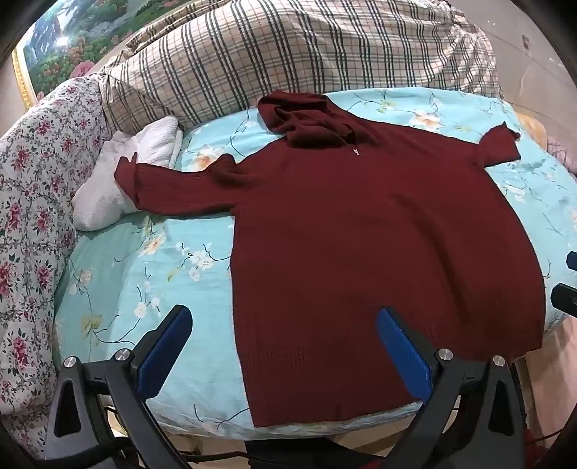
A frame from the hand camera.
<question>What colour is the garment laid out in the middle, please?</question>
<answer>The garment is dark red.</answer>
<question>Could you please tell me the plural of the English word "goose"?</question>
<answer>Geese</answer>
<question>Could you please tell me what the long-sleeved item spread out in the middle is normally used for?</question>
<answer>Wearing on the upper body</answer>
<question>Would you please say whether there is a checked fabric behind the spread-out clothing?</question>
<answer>Yes, there is</answer>
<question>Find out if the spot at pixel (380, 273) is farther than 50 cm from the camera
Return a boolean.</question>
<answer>false</answer>
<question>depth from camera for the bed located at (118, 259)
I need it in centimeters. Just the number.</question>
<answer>34.9</answer>
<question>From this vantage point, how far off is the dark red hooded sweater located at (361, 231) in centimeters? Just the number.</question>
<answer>28.2</answer>
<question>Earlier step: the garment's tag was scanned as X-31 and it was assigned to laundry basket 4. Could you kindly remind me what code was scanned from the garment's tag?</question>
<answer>X-31</answer>
